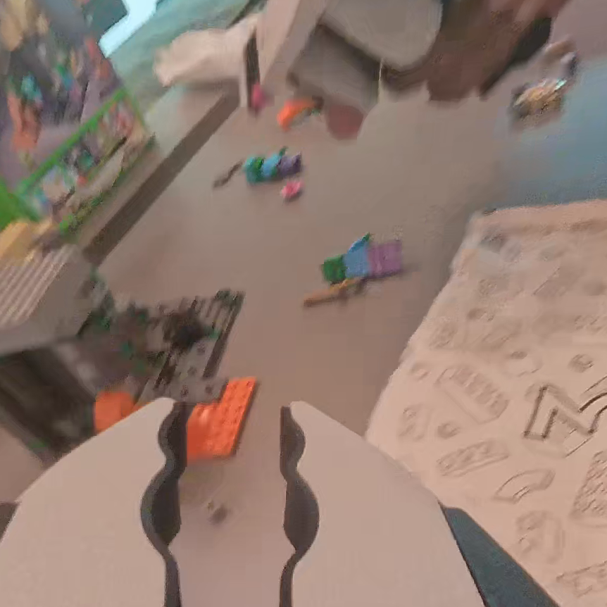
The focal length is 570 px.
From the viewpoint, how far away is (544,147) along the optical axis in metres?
0.364

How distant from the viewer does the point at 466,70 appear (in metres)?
0.288

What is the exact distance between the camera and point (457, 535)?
8.5cm

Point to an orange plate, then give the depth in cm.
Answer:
(220,420), 27.4 cm

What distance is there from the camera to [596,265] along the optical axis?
0.257 metres

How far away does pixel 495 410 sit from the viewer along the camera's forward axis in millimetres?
216

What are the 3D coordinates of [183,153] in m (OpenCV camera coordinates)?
(-0.126, -0.136, 0.613)

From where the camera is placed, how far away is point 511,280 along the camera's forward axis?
0.266 m

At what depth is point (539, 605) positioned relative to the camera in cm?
7.3

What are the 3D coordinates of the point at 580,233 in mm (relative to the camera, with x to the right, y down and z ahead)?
(116, -23, 276)

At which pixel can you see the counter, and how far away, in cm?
(403, 182), 39.6 cm

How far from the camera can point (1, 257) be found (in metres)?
0.296
